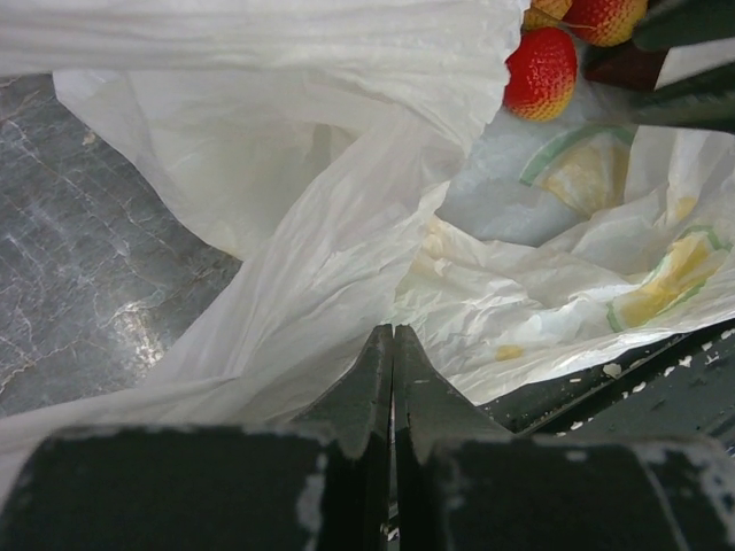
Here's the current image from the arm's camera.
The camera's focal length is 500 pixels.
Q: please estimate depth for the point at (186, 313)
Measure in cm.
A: 19.8
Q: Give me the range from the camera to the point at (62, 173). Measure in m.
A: 0.190
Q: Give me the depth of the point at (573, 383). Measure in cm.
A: 24.9
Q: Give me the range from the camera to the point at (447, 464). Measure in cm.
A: 3.3
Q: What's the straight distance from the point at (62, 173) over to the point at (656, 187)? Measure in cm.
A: 23.6
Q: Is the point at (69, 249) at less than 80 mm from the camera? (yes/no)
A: no
